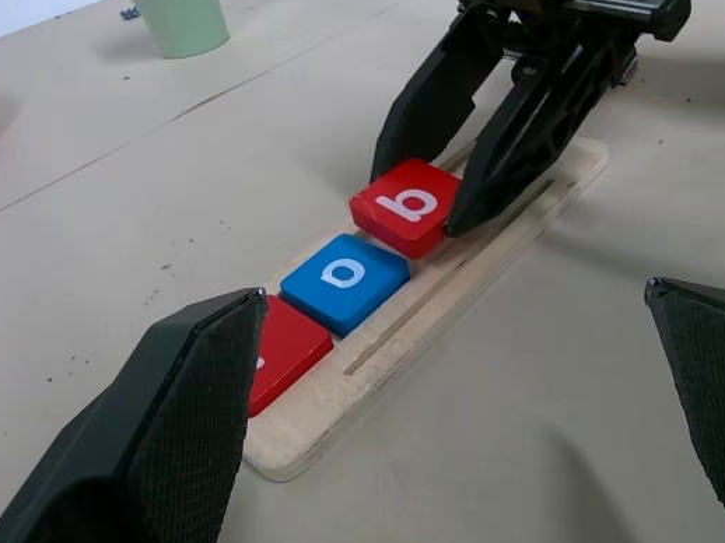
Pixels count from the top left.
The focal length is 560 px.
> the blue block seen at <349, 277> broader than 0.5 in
yes
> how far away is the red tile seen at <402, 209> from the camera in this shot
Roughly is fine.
In this image, the depth of the red tile seen at <402, 209> is roughly 7 in.
